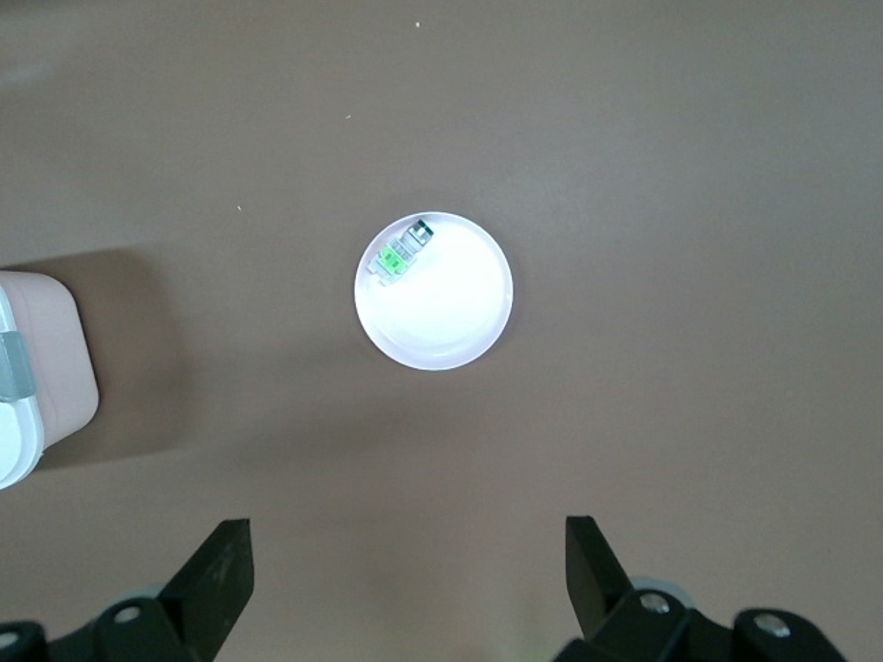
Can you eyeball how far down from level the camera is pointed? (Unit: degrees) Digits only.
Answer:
82
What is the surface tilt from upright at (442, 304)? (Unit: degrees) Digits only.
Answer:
88
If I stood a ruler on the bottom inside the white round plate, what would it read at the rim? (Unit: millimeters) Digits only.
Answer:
15
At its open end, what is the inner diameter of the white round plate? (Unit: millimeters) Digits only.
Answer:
172
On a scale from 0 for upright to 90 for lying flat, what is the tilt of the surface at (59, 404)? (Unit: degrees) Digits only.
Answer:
10
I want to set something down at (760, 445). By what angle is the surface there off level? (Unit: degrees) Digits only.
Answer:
0
